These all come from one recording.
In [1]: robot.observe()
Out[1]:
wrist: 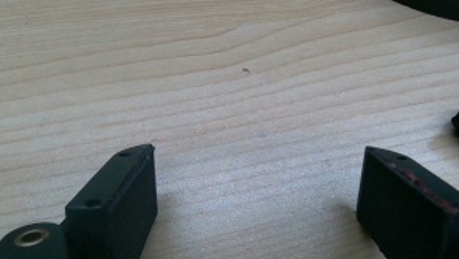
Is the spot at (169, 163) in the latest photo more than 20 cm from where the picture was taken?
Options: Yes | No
No
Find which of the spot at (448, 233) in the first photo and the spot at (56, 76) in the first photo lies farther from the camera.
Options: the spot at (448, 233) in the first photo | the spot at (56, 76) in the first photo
the spot at (56, 76) in the first photo
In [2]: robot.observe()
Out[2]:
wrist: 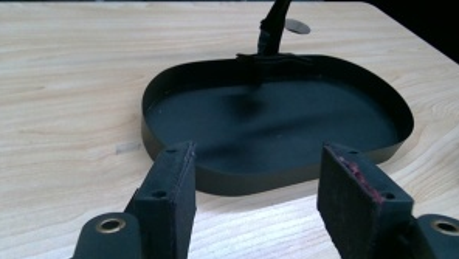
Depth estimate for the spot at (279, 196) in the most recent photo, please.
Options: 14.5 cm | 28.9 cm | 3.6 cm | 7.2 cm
28.9 cm
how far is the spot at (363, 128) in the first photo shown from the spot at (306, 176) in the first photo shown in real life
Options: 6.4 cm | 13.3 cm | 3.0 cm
3.0 cm
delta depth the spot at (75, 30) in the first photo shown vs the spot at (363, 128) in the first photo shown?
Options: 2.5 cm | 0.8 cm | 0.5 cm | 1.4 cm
2.5 cm
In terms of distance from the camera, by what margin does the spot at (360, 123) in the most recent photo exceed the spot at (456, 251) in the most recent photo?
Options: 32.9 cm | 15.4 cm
32.9 cm
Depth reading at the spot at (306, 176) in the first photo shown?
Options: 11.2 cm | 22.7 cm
11.2 cm
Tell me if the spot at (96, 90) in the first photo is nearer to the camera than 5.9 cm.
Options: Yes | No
No
